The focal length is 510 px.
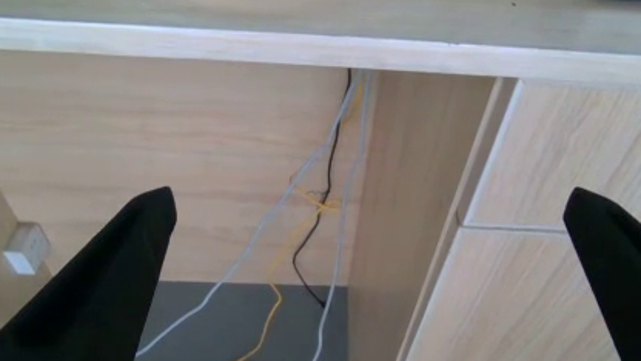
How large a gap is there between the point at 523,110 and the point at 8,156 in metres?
0.99

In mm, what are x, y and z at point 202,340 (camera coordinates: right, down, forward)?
(-270, 365, 1127)

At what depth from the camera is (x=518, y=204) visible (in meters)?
0.37

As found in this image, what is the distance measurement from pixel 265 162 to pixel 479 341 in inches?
23.06

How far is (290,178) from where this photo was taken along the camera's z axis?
99.9 centimetres

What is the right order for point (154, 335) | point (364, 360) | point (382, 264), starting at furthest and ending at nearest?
point (154, 335) > point (364, 360) > point (382, 264)

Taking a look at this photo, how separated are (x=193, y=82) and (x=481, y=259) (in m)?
0.61

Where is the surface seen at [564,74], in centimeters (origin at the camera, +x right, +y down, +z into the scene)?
(14.0, -6.0, 29.4)

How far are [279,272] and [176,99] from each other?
50.5 cm

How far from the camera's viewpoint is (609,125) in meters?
0.33

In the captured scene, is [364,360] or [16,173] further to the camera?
[16,173]

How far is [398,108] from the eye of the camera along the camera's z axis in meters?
0.64

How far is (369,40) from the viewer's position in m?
0.29

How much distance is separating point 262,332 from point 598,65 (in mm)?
994

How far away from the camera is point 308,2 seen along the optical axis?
305 mm

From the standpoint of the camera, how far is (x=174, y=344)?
1119mm

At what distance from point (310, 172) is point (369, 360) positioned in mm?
373

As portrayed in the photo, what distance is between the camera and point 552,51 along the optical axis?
0.28 meters

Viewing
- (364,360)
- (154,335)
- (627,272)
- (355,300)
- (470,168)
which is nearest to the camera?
(627,272)

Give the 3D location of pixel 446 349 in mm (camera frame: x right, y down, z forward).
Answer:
(127, 174, 501)

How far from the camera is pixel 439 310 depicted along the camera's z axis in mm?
453

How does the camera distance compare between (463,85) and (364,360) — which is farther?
(364,360)

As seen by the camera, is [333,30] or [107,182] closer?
[333,30]
